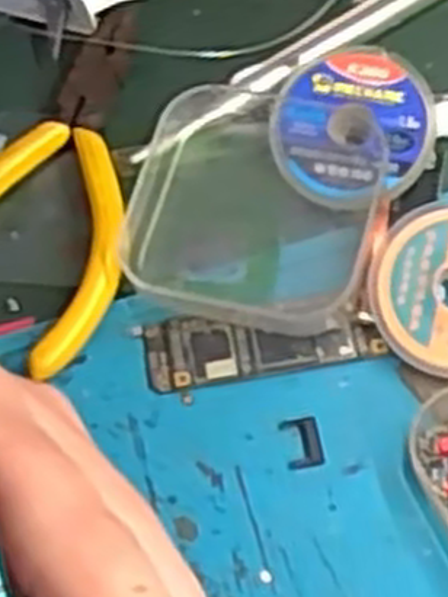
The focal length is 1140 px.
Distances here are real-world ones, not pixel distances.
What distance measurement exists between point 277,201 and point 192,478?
80 mm

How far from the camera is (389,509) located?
28.1 centimetres

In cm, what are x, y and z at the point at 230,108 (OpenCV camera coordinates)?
(0.2, -5.4, 32.3)

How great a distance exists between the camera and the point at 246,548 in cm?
27.9

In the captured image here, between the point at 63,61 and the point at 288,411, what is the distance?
0.12 meters

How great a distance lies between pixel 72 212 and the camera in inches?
12.64

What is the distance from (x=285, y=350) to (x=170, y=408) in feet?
0.11

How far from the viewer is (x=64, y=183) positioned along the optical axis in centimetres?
32.6

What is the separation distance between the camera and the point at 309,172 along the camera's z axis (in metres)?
0.31

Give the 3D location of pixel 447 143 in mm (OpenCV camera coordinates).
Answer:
(64, -45, 323)

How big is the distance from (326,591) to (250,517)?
2.6 cm

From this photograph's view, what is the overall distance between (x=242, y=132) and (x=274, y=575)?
0.407ft

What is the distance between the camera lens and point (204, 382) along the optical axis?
293mm

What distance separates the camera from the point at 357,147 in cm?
31.3

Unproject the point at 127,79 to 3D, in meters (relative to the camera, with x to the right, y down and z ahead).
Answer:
(-0.028, -0.064, 0.336)

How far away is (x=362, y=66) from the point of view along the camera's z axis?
316 millimetres

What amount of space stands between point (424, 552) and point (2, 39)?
19.0 centimetres

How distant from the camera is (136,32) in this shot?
0.34 meters
